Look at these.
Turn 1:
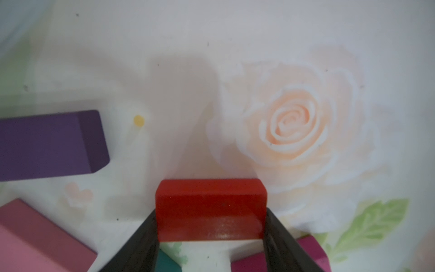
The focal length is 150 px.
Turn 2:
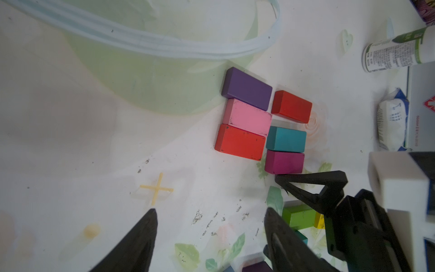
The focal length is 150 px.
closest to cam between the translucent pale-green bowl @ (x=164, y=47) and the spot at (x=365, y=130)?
the translucent pale-green bowl @ (x=164, y=47)
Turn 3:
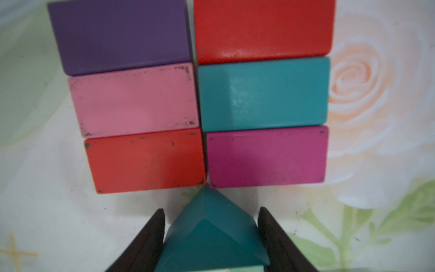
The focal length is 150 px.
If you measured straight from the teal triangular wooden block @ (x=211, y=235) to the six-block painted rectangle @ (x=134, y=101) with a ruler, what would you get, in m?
0.071 meters
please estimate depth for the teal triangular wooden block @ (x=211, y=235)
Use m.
0.070 meters
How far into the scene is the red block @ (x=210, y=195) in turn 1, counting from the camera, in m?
0.082 meters
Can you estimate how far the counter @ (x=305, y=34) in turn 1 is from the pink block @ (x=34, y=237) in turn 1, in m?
0.185 meters
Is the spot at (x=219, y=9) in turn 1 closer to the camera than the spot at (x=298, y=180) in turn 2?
yes
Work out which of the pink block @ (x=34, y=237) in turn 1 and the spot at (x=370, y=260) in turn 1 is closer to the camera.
the pink block @ (x=34, y=237) in turn 1
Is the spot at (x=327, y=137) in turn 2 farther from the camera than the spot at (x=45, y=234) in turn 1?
yes
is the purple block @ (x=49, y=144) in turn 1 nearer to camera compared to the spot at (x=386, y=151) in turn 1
yes
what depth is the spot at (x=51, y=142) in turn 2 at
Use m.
0.121 meters
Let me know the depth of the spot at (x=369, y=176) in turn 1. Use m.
0.099 meters
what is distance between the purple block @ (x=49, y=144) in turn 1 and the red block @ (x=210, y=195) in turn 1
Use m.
0.084 meters
